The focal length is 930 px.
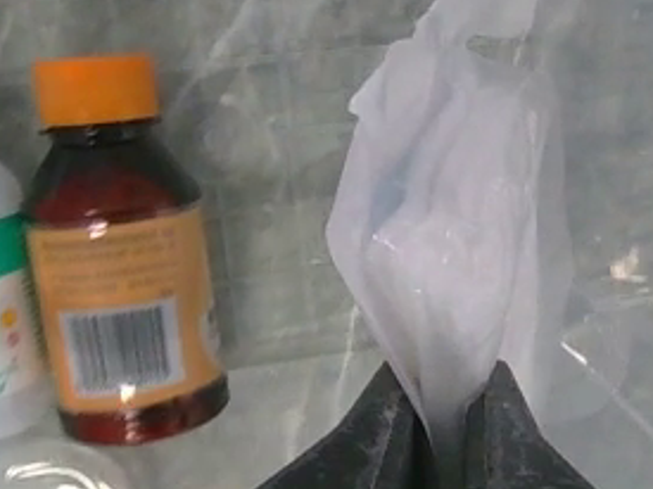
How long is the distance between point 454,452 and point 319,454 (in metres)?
0.024

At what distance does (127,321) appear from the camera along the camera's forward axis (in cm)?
24.5

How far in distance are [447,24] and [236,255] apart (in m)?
0.142

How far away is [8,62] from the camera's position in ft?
0.898

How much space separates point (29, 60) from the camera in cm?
27.4

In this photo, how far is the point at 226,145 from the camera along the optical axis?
283 millimetres

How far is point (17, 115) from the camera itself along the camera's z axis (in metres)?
0.277

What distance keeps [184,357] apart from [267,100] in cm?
8.0

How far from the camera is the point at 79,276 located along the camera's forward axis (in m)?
0.244

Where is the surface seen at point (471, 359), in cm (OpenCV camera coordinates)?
(1.9, 1.5, 12.1)

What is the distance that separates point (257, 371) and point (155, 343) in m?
0.058

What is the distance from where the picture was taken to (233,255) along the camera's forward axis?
290 mm

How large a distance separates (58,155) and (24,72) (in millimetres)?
40

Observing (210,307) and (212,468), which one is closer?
(210,307)

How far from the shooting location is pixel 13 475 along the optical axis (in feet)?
0.977

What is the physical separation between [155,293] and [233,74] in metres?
0.072

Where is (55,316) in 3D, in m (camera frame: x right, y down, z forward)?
(-0.067, 0.018, 0.248)

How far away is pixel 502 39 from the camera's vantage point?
0.166 metres

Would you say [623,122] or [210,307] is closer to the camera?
[210,307]

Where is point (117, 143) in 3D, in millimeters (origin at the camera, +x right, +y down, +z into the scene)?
(-51, -25, 247)
